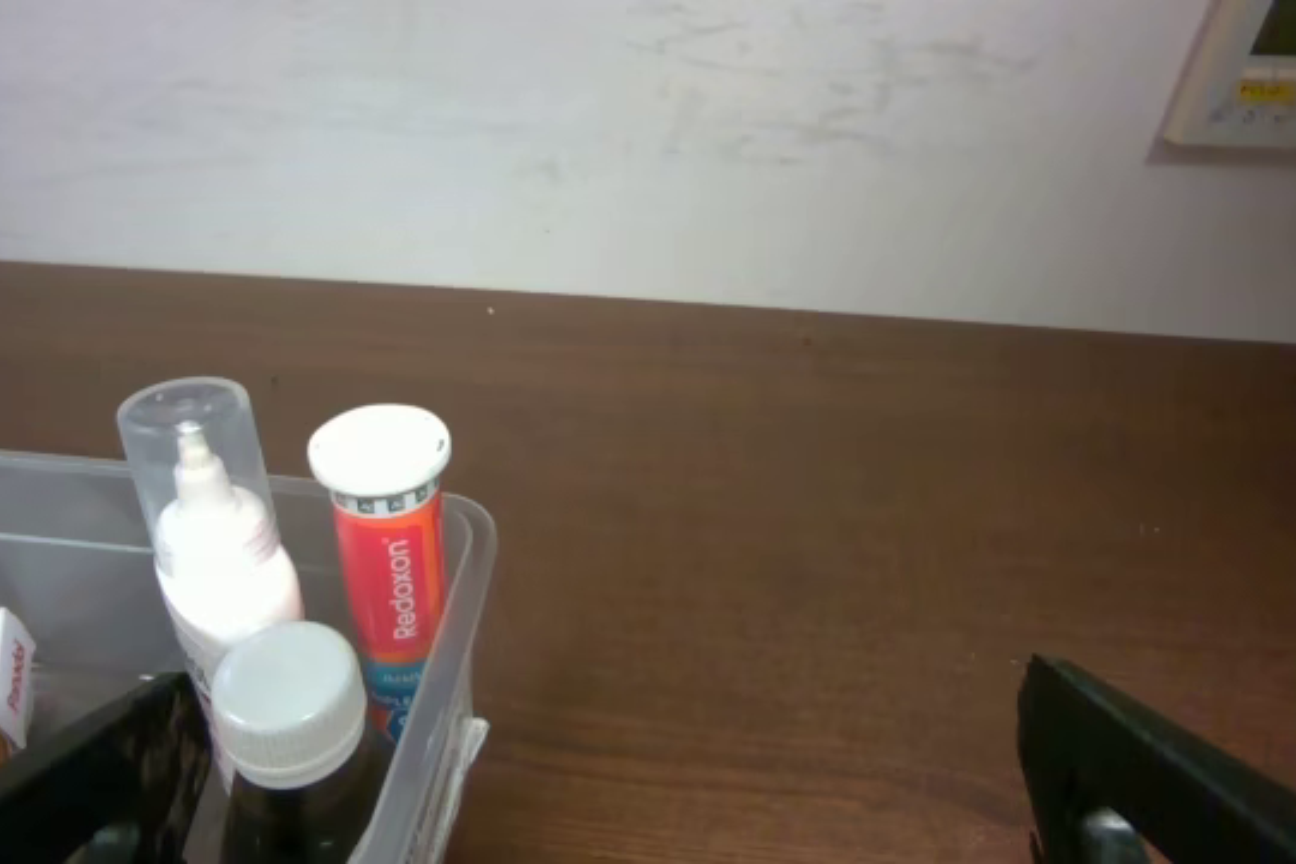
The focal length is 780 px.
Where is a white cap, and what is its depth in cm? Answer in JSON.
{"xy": [286, 692], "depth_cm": 15.9}
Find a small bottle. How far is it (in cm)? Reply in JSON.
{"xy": [296, 745], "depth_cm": 15.5}
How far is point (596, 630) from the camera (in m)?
0.327
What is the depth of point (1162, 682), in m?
0.310
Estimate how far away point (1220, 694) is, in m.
0.306
